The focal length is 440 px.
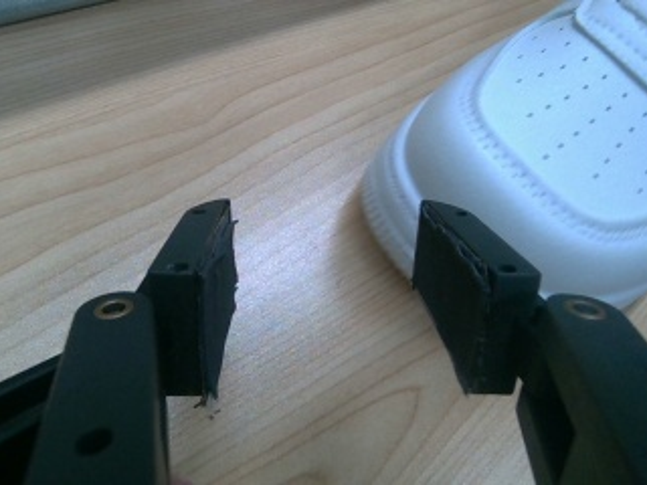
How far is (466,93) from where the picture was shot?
0.146m

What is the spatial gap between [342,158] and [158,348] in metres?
0.122

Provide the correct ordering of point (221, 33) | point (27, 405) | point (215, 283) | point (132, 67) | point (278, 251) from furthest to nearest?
point (221, 33), point (132, 67), point (278, 251), point (215, 283), point (27, 405)

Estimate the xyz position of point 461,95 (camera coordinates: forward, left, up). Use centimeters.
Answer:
(14.6, -4.5, 4.8)

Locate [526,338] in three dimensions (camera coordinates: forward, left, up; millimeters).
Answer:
(79, -35, -17)

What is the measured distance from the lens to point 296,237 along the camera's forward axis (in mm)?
152

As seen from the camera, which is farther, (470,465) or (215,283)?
(470,465)

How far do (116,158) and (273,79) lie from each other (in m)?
0.075

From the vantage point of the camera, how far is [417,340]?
146 millimetres

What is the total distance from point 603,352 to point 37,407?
8.4 centimetres

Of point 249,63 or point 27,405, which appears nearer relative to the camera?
point 27,405

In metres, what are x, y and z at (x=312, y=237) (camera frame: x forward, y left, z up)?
(0.154, 0.004, 0.002)

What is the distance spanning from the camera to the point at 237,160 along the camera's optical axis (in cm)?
16.1

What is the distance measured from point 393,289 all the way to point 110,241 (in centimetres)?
9.5

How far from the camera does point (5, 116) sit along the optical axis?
0.144 metres

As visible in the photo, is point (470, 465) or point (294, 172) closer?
point (470, 465)

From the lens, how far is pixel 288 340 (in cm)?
13.4

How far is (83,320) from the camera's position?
0.068 meters

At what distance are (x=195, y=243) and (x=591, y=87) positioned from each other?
0.137 m

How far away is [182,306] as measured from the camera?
7.6 centimetres

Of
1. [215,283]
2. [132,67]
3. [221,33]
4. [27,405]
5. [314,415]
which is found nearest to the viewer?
[27,405]

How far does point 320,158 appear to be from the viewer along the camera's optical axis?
17.2 cm

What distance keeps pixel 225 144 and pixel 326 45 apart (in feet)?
0.263
